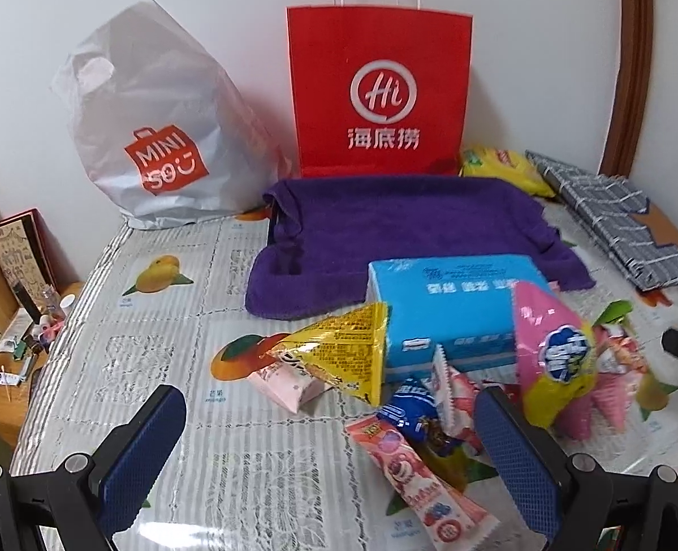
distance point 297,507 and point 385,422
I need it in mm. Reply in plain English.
From point 297,507 to point 385,422 it is 83 mm.
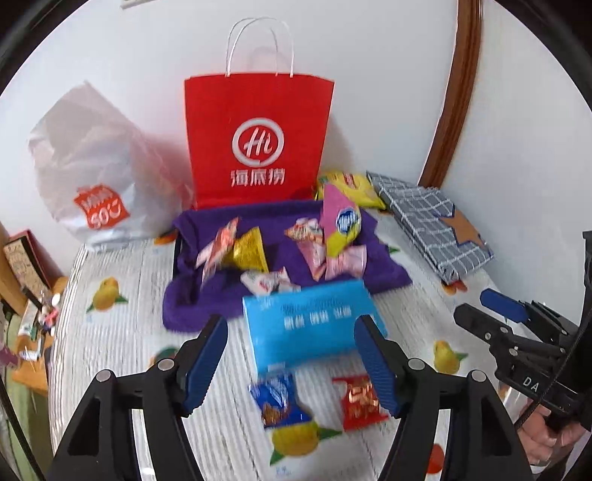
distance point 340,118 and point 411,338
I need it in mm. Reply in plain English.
From point 340,118 to point 411,338 it is 480 mm.
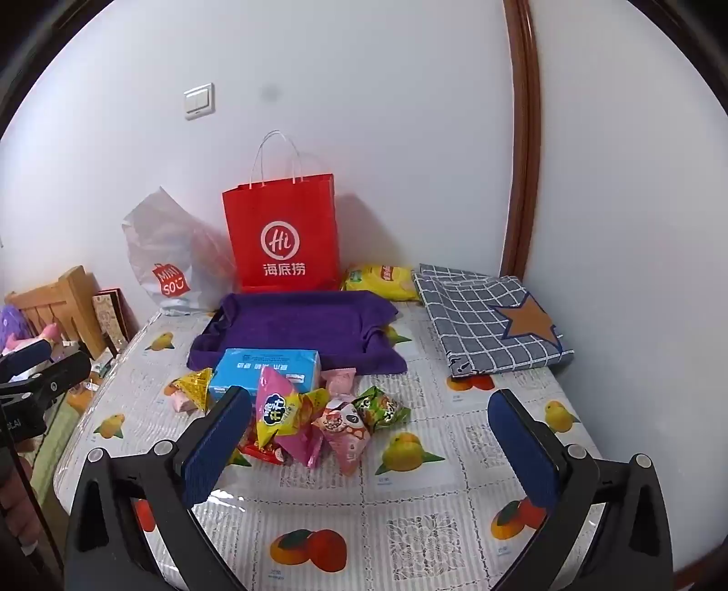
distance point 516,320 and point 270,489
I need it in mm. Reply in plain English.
From point 516,320 to point 270,489 it is 530 mm.
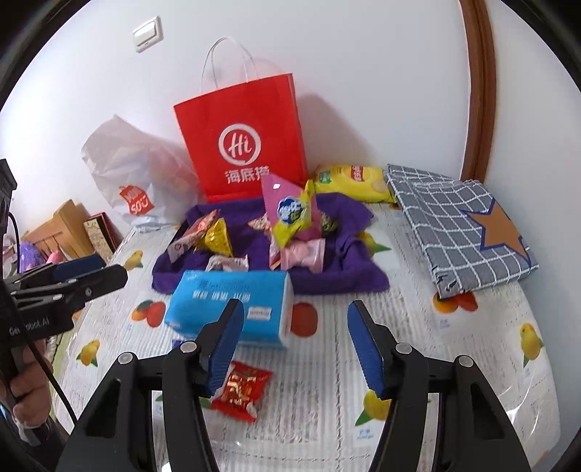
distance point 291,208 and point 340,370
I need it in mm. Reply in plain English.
From point 291,208 to point 340,370 it is 213 mm.
